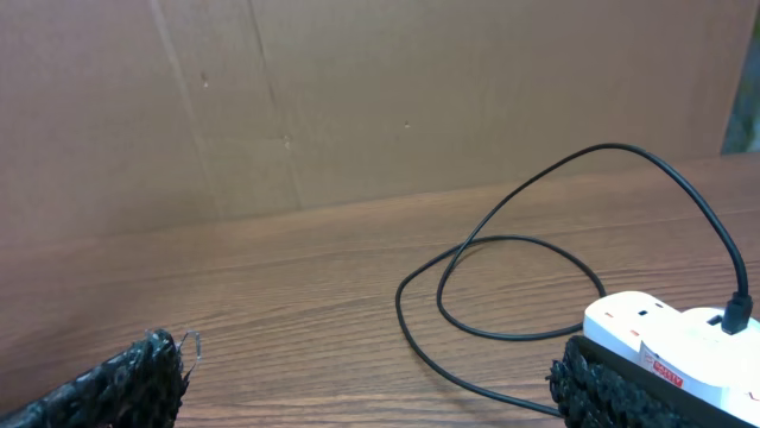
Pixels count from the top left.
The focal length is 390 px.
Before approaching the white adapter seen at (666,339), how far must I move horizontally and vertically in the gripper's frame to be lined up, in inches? Right 7.3 in, down 4.1 in
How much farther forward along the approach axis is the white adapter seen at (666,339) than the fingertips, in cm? Approximately 11.9 cm
